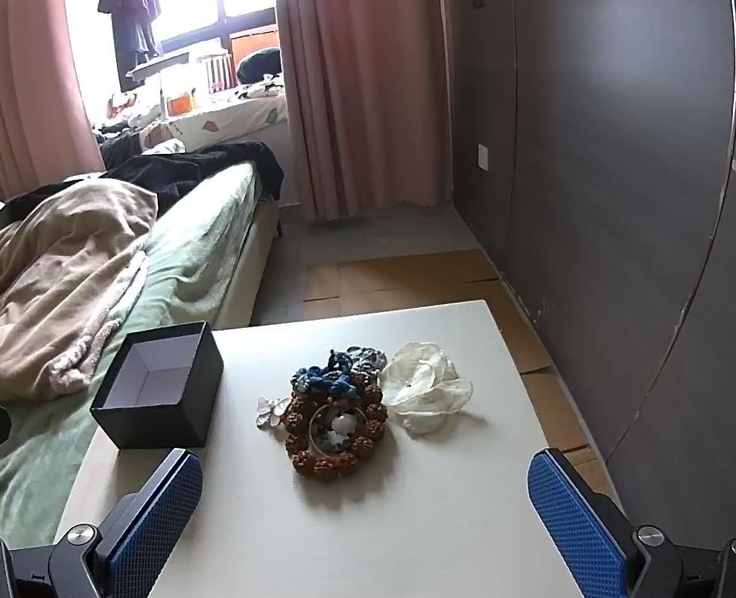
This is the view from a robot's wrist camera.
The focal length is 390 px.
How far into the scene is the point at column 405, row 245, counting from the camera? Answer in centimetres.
155
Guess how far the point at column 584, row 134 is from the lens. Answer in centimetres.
67
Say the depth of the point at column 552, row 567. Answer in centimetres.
19
